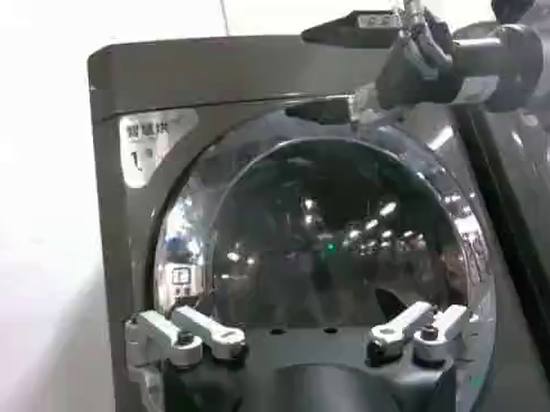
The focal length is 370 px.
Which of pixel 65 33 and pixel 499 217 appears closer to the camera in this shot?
pixel 499 217

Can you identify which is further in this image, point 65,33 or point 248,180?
point 65,33

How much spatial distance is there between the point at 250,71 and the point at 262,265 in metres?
0.31

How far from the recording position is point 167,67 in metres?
0.57

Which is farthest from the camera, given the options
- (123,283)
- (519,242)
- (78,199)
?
(78,199)

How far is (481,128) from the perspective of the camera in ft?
2.44

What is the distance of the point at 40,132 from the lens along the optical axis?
1076 millimetres

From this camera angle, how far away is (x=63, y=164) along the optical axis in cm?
106.5

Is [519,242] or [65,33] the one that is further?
[65,33]

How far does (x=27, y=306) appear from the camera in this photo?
0.94 metres

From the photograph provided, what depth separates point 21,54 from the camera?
113.1 cm

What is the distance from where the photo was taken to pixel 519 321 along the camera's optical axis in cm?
61.7

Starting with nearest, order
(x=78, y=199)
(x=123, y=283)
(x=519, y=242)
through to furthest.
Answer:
(x=123, y=283) < (x=519, y=242) < (x=78, y=199)

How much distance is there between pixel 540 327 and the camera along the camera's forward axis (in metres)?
0.62

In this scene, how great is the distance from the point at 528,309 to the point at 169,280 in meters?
0.60

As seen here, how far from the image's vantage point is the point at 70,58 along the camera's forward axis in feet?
3.80

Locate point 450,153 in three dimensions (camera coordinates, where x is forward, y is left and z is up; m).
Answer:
(0.641, -0.308, 0.091)

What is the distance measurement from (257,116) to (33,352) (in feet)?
2.76

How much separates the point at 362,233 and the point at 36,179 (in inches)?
37.07

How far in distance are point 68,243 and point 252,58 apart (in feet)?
2.45

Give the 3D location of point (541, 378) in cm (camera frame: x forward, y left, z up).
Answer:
(59.3, -44.1, -28.6)

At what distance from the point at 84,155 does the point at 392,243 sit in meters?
0.93

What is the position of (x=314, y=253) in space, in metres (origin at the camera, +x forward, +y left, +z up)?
(0.530, -0.056, -0.068)
